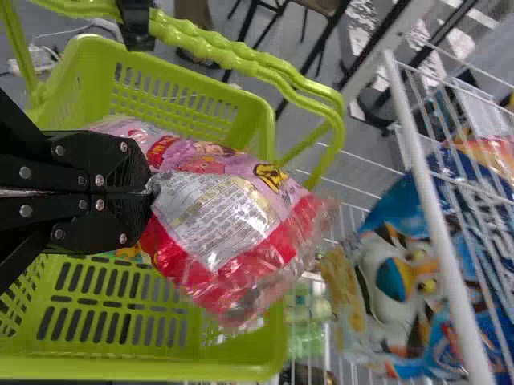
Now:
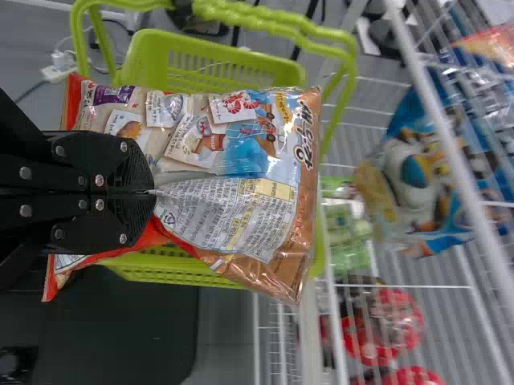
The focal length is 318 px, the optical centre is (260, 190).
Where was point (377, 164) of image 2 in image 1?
[352, 257]
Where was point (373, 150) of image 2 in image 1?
[349, 238]
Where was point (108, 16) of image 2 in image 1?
[102, 24]
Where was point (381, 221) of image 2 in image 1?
[344, 326]
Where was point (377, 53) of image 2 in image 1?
[363, 119]
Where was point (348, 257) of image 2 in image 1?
[300, 342]
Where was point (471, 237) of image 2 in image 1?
[451, 377]
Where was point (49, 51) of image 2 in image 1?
[26, 42]
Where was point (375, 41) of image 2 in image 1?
[362, 107]
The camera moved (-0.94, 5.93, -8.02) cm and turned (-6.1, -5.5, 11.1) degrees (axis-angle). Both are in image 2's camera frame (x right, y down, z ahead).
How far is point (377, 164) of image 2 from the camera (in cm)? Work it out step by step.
In image 1: (352, 257)
Lens distortion: small
Corrected for the turn = (352, 257) rotated by (6.1, 5.5, -11.1) degrees = (393, 202)
Disparity in y = 202 − 164 = 38 px
Pixels from centre = 202 − 190 = 12 px
Depth = (focal length × move down − pixels from centre × move ahead) ÷ disparity = (318 × 5.93 − 12 × (-8.02)) ÷ 38 = (1885.74 − (-96.24)) ÷ 38 = 1981.98 ÷ 38 = 52.2 cm
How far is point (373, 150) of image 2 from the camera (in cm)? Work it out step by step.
In image 1: (349, 238)
Lens distortion: small
Corrected for the turn = (349, 238) rotated by (6.1, 5.5, -11.1) degrees = (387, 184)
Disparity in y = 184 − 150 = 34 px
Pixels from centre = 184 − 190 = -6 px
Depth = (focal length × move down − pixels from centre × move ahead) ÷ disparity = (318 × 5.93 − (-6) × (-8.02)) ÷ 34 = (1885.74 − 48.12) ÷ 34 = 1837.62 ÷ 34 = 54.0 cm
